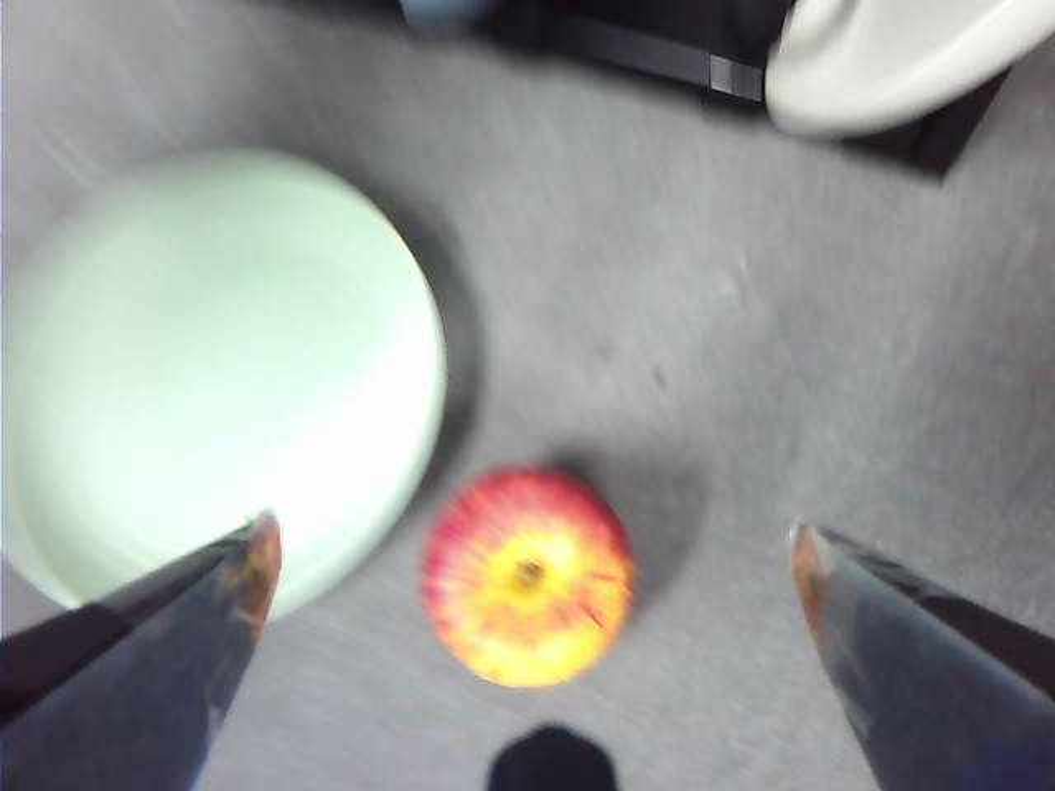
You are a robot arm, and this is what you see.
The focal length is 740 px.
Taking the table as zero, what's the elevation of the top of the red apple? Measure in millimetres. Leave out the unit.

63

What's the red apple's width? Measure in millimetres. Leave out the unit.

67

